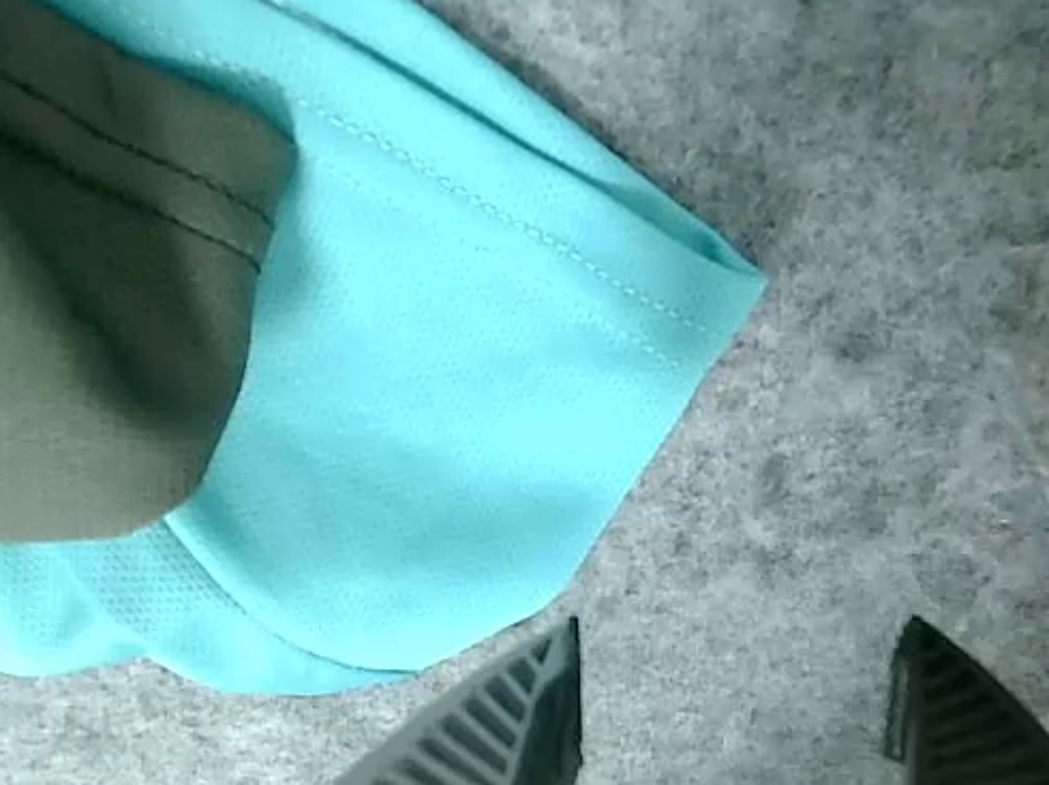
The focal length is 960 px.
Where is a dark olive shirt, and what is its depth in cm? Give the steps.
Position in the image: (95, 294)
Endpoints: (139, 63), (139, 527)
Apparent span = 527 - 63 = 464 px
Actual span: about 6.0 cm
Distance = focal length * actual span / apparent span = 960 * 6.0 / 464 = 12.4 cm
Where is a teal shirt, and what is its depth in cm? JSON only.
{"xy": [418, 381], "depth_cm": 15.5}
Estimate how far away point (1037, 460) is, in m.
0.177
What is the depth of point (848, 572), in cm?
18.9
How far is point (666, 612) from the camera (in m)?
0.192
